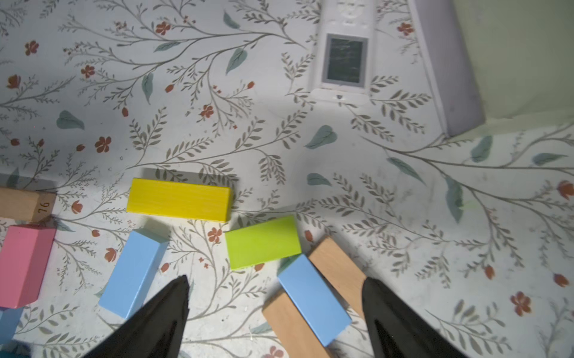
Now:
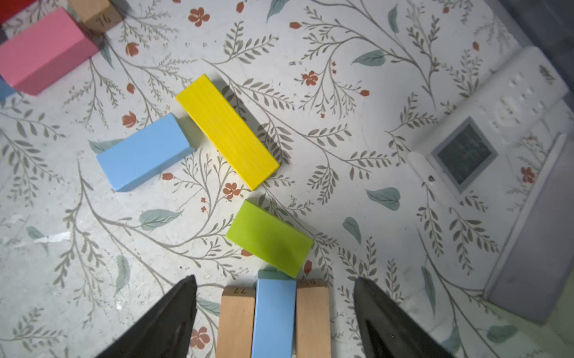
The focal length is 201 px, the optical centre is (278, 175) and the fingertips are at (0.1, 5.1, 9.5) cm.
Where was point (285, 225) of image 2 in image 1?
[268, 222]
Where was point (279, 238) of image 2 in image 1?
[270, 235]
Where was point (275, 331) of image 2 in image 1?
[317, 299]
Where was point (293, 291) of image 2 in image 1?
[307, 261]
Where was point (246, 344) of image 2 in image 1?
[305, 328]
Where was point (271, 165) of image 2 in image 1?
[225, 193]
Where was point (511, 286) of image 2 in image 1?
[456, 112]
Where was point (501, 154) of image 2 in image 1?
[371, 35]
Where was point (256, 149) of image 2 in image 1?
[207, 193]
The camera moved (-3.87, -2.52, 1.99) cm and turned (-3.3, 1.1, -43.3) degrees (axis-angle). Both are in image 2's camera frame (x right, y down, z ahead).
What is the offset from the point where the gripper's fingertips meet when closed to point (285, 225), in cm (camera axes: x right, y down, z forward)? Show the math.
Match in image 1: (268, 222)
Lens distortion: small
With the camera's turn undone = (268, 222) rotated by (3.3, -1.1, 43.3) degrees = (239, 190)
Disparity in x = 239 - 285 = -46 px
Pixels from centre = 239 - 278 = -39 px
Depth = (focal length × move right - pixels from centre × move ahead) / disparity = (201 × (-3.87) - (-39) × 1.99) / (-46) = (-777.87 - (-77.61)) / (-46) = -700.26 / (-46) = 15.2 cm
Right of the camera ≈ 0.5 cm
Down from the camera ≈ 3.5 cm
Offset = (right, down, depth) - fingertips = (0.5, 3.5, 15.2) - (0.1, 5.1, 9.5) = (0.4, -1.6, 5.7) cm
Would closing now pinch that exact spot? no
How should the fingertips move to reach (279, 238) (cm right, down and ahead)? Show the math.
Match in image 1: (270, 235)
Lens distortion: small, but non-square pixels can throw off triangulation
Depth by eye ≈ 15.1 cm
Right of the camera ≈ 0.0 cm
Down from the camera ≈ 4.4 cm
Offset = (right, down, depth) - fingertips = (0.0, 4.4, 15.1) - (0.1, 5.1, 9.5) = (-0.1, -0.7, 5.6) cm
Would closing now pinch that exact spot? no
